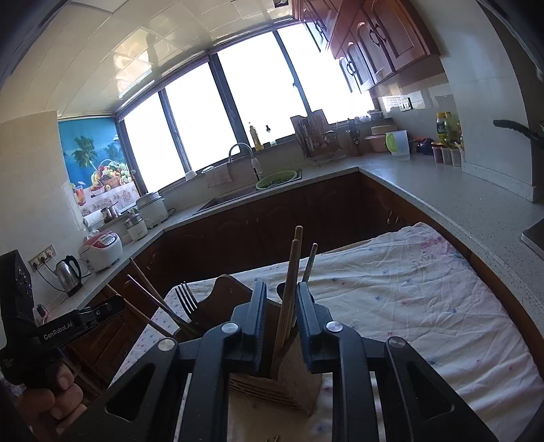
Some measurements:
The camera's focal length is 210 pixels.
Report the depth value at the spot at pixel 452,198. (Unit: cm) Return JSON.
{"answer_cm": 41.4}
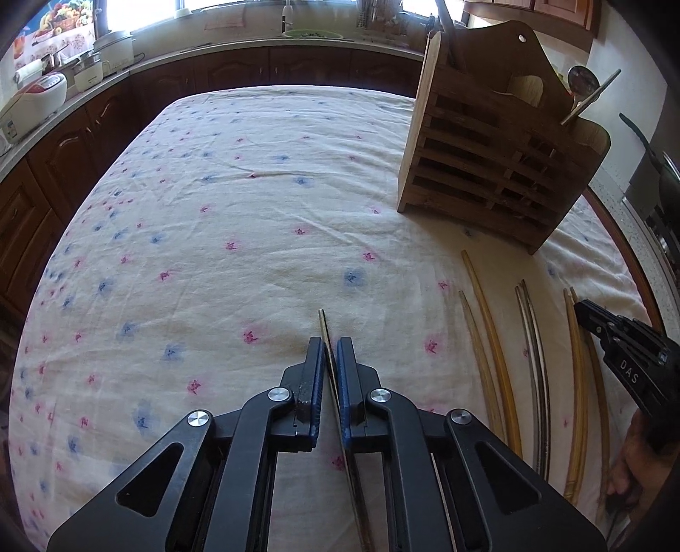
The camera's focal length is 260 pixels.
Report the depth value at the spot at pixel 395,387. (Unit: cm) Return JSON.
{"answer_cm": 11.9}
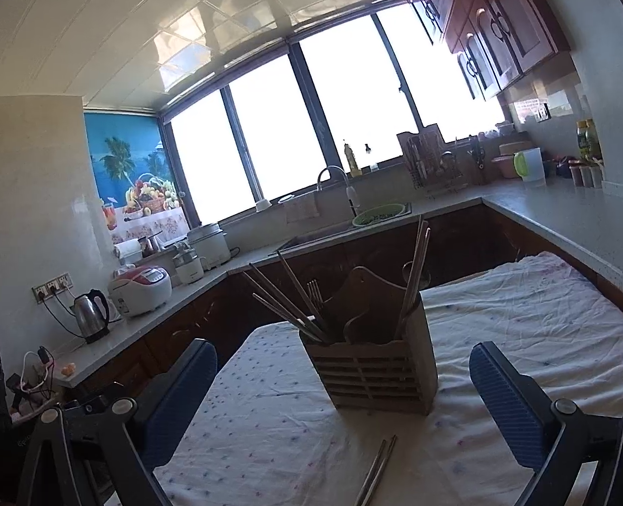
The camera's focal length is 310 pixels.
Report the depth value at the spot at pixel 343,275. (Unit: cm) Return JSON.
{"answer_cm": 153.2}
